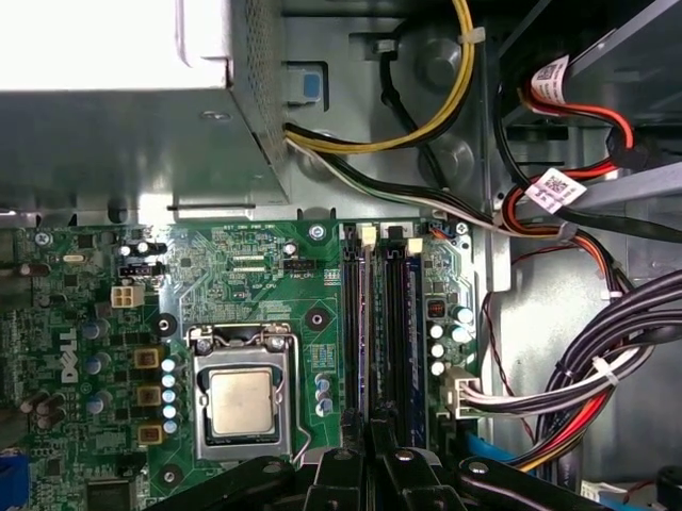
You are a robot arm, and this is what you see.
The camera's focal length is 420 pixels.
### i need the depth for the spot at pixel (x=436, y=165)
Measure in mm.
Roughly 223 millimeters

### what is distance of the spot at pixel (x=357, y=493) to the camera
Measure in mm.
Roughly 83 millimeters

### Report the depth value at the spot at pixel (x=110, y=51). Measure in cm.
Roughly 6.7 centimeters

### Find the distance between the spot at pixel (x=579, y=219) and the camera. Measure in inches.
Roughly 6.0 inches

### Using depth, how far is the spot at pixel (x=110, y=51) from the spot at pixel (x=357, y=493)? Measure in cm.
Roughly 9.1 centimeters

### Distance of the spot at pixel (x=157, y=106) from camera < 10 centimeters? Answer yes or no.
Yes

